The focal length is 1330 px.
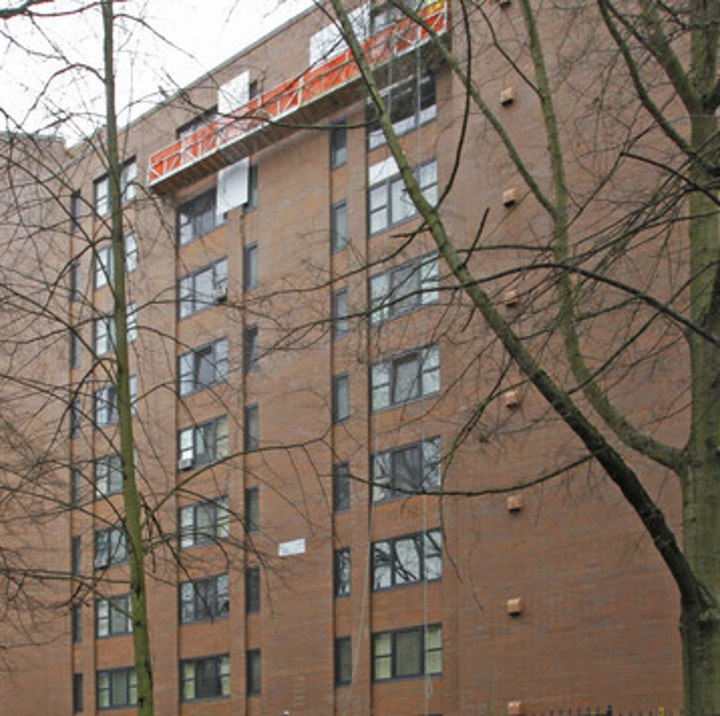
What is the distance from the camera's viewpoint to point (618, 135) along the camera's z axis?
23216 mm

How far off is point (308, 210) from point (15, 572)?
1908cm

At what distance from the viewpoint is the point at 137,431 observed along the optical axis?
38.4 meters

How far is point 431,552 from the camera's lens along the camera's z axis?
102 ft

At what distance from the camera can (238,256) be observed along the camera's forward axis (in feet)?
124

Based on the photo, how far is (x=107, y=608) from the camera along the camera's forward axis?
41901 mm

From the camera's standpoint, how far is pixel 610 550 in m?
26.6

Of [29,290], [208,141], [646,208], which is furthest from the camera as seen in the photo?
[208,141]

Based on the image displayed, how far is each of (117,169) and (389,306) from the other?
6236mm

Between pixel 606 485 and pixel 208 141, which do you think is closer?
pixel 606 485

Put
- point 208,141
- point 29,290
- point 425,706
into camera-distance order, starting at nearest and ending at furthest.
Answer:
point 29,290 < point 425,706 < point 208,141

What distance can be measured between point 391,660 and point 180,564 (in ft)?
45.8

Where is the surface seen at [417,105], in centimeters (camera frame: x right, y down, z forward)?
(70, -309, 1627)

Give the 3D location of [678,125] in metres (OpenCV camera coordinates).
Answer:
(5.64, -4.12, 23.71)

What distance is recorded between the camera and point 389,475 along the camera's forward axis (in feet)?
99.6

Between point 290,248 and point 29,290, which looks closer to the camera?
point 29,290

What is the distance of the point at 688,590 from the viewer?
1652 centimetres

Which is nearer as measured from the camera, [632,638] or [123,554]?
[632,638]

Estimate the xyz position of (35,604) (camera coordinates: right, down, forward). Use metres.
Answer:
(-5.00, 3.79, 20.42)

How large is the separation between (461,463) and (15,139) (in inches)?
853

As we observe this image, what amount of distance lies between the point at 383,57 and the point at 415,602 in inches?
630

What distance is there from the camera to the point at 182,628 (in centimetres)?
3810

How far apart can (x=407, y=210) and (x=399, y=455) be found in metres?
6.31
